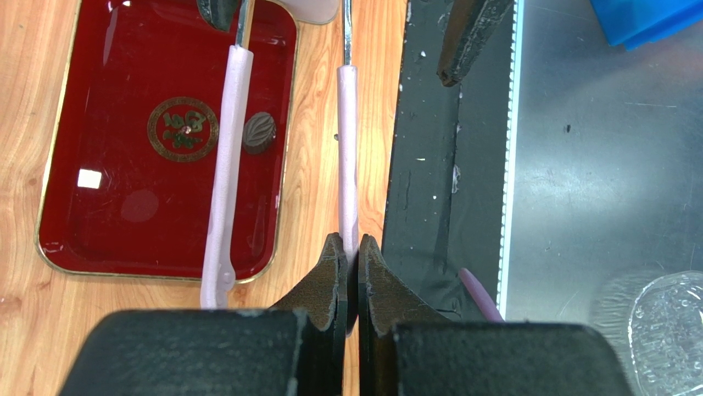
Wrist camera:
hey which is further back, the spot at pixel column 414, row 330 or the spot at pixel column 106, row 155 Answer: The spot at pixel column 106, row 155.
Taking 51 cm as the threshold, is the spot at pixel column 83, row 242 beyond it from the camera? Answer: Nope.
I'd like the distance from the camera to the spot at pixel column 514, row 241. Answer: 35.0 cm.
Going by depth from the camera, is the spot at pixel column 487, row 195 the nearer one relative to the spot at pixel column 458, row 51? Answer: Nope.
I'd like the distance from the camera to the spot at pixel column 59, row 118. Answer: 25.9 cm.
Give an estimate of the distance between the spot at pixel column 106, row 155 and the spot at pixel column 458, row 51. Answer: 28.9 cm.
